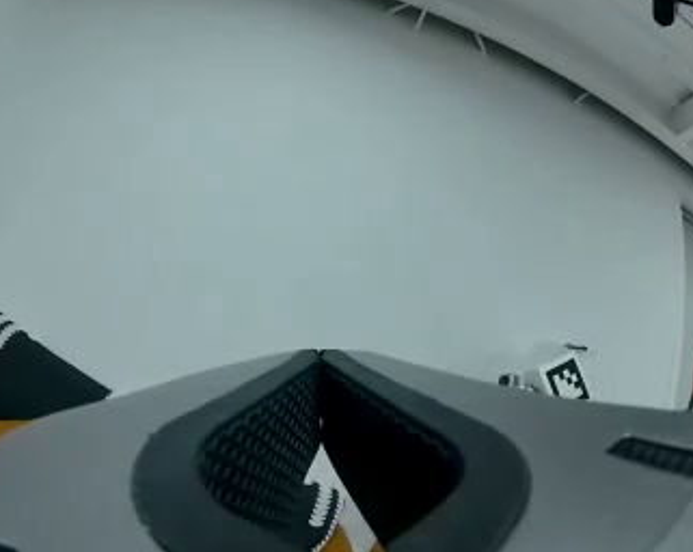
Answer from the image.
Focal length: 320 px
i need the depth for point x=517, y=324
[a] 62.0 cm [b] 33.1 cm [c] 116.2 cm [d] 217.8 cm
c
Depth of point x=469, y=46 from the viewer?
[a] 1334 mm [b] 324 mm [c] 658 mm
a
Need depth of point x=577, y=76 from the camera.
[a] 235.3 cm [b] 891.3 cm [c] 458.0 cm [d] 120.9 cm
d
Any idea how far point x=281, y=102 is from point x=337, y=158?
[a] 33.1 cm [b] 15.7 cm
a
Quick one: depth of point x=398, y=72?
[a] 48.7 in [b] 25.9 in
a
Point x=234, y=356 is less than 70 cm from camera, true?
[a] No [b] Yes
a
